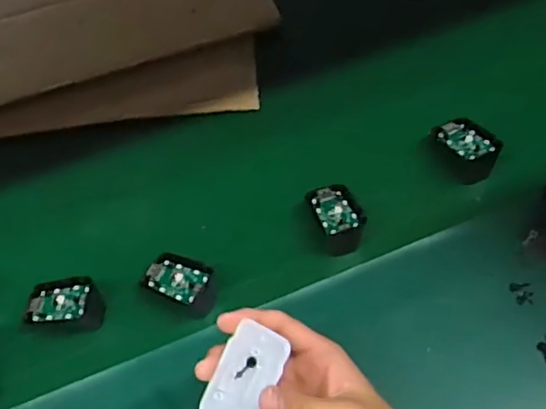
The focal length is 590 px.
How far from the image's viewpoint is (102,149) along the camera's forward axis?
671 mm

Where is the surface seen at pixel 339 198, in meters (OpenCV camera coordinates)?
(0.063, -0.006, 0.573)

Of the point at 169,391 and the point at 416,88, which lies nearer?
the point at 169,391

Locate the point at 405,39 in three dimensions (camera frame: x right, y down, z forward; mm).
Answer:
(157, -196, 719)

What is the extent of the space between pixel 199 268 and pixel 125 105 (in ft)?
0.875

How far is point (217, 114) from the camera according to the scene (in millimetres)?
682

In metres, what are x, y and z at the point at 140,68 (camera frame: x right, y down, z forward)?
(-0.160, -0.163, 0.723)

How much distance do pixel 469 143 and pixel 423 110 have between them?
2.91 inches

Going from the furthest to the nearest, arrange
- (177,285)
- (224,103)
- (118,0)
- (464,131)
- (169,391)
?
(118,0), (224,103), (464,131), (177,285), (169,391)

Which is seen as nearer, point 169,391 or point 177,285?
point 169,391

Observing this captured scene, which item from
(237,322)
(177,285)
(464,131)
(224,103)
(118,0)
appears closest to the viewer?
(237,322)

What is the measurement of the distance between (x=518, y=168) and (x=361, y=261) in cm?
18.5

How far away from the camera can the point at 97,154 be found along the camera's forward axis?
667mm

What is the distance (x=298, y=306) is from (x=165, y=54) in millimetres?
371

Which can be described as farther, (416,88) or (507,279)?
(416,88)

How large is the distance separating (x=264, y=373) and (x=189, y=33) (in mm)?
506

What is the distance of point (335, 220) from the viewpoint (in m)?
0.546

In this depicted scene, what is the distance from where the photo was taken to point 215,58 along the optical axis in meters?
0.724

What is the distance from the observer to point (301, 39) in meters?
0.732

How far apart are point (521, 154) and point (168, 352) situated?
389 millimetres

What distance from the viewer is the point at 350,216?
21.48 inches

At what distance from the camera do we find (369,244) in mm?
568

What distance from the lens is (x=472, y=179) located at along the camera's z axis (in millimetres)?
591
